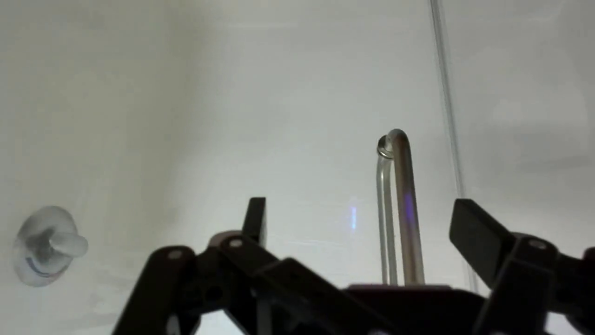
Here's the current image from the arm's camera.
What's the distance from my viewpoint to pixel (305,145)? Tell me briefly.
That's 103.8cm.
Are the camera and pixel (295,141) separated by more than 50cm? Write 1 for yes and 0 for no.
1
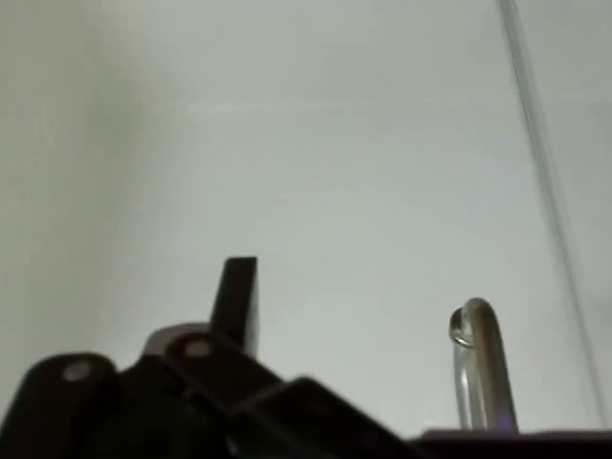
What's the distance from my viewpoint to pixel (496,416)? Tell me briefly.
That's 41.1cm.
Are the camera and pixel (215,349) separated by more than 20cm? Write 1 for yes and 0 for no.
0
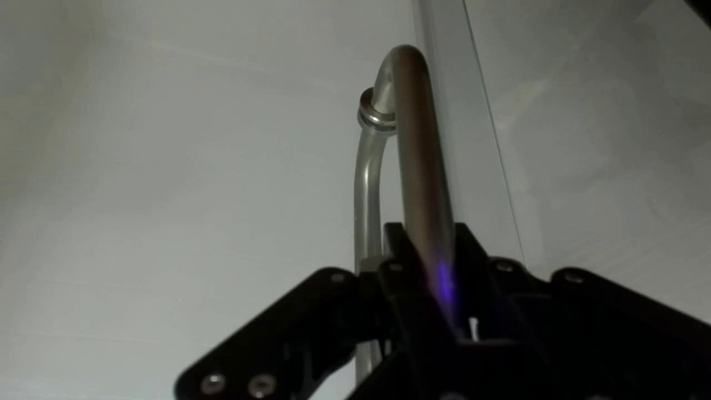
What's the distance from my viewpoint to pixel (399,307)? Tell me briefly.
That's 9.9cm.
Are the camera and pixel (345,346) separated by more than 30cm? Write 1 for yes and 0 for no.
0
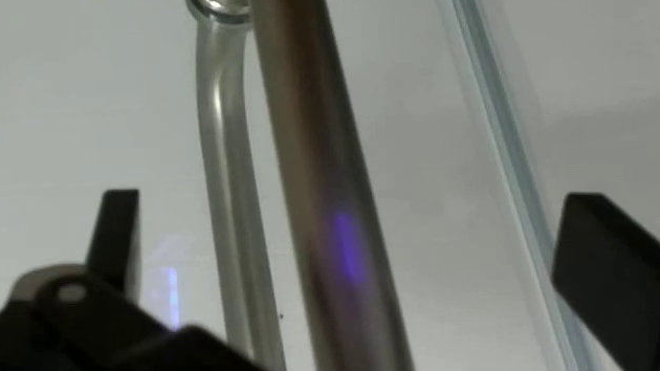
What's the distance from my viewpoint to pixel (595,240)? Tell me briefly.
That's 15.6cm.
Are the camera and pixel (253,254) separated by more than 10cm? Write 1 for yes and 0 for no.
1
